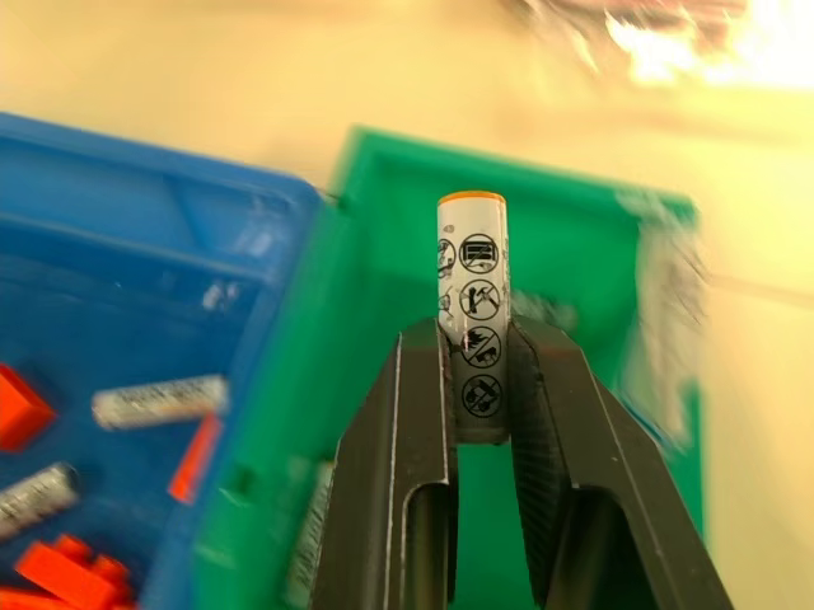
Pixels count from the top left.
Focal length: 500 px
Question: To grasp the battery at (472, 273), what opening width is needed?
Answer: 1.3 centimeters

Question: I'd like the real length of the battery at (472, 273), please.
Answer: 4.4 centimeters

